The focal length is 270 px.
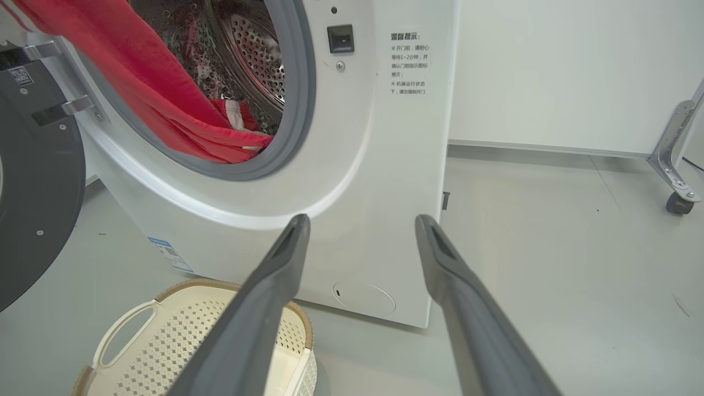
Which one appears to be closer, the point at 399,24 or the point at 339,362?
the point at 399,24

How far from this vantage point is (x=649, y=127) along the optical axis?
652 millimetres

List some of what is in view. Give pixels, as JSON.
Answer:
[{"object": "basket", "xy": [127, 330]}, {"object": "castor", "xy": [679, 201]}, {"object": "washing machine door", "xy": [32, 187]}]

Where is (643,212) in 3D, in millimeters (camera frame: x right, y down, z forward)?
(708, 43, 627)

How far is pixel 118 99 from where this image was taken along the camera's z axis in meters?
0.34

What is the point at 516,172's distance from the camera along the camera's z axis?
79.6cm

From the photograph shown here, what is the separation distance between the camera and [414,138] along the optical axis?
23.6 cm

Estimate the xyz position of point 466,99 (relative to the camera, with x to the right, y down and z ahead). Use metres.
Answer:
(0.318, -0.268, 0.754)

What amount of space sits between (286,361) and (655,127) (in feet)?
3.29

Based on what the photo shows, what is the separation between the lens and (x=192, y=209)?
417 millimetres

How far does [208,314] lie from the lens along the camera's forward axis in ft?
1.49

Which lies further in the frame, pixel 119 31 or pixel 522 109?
pixel 522 109

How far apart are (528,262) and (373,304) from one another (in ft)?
1.16

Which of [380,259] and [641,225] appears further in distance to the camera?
[641,225]

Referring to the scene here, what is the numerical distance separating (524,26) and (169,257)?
0.94 metres

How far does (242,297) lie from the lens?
0.221 ft

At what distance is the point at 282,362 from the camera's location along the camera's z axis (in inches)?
16.86

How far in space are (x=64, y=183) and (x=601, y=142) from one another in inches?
44.45
